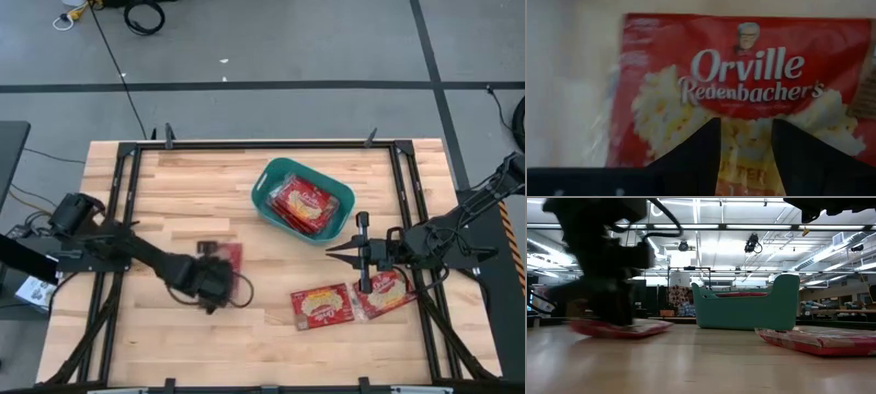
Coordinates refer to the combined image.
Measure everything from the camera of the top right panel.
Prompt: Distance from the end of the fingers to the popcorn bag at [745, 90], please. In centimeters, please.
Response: approximately 2cm

